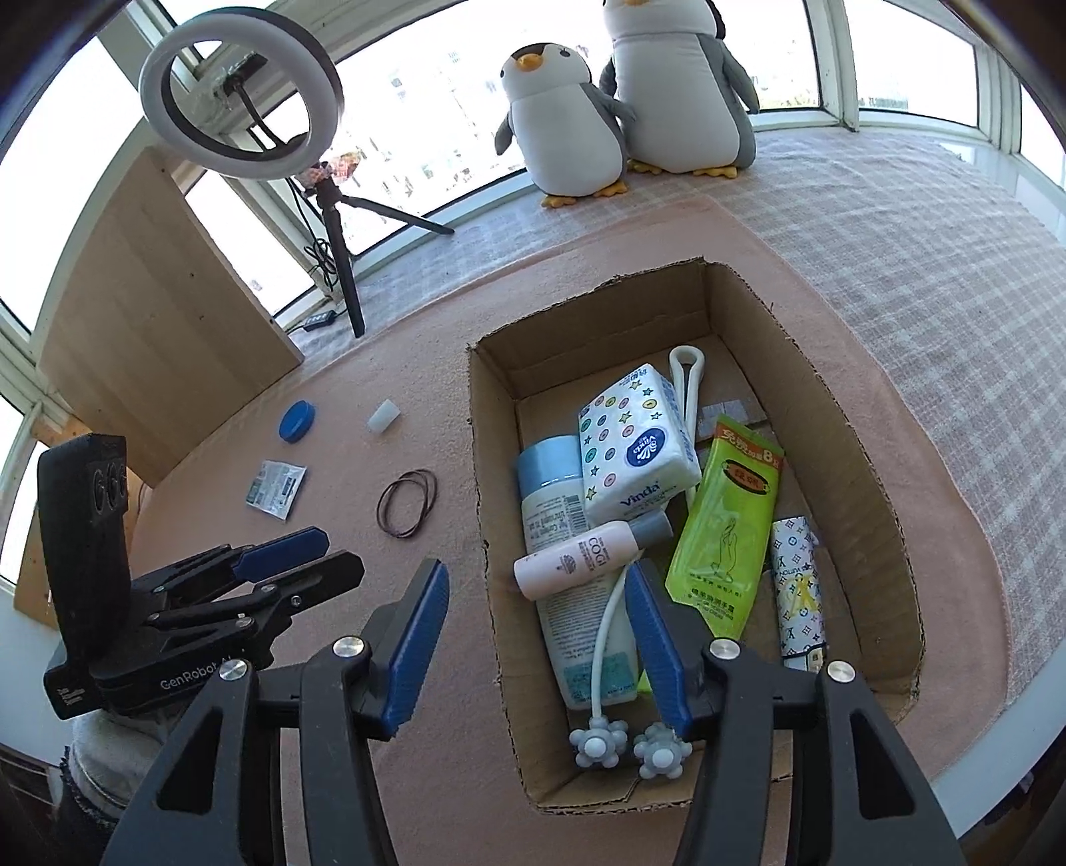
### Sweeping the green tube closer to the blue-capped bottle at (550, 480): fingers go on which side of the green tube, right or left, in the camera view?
right

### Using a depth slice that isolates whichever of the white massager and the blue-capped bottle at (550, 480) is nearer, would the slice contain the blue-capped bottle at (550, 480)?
no

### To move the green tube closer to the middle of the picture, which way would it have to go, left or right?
left

